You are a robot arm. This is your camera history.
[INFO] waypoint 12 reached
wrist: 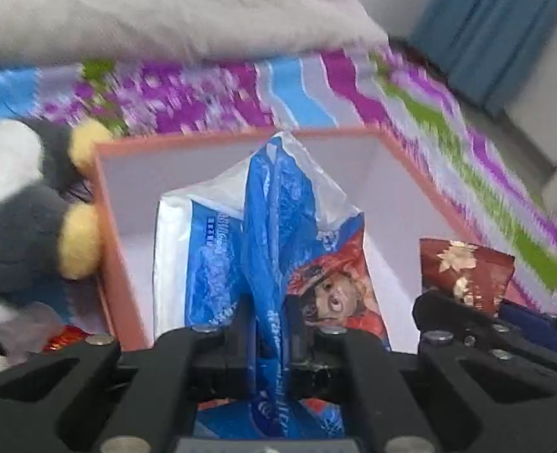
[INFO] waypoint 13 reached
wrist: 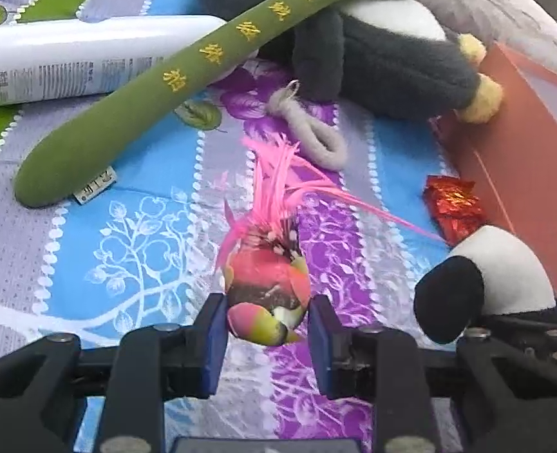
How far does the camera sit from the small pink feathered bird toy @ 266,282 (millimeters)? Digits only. 150
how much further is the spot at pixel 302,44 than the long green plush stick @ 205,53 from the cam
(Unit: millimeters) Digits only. 88
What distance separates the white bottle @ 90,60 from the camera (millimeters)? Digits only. 311
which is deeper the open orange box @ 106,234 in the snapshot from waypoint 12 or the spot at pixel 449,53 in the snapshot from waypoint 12 spot at pixel 449,53 in the snapshot from waypoint 12
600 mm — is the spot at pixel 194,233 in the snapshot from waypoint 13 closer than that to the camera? Yes.
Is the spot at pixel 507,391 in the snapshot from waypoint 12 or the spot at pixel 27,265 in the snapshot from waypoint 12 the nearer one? spot at pixel 507,391 in the snapshot from waypoint 12
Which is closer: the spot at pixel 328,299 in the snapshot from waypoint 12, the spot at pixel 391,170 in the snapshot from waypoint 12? spot at pixel 328,299 in the snapshot from waypoint 12
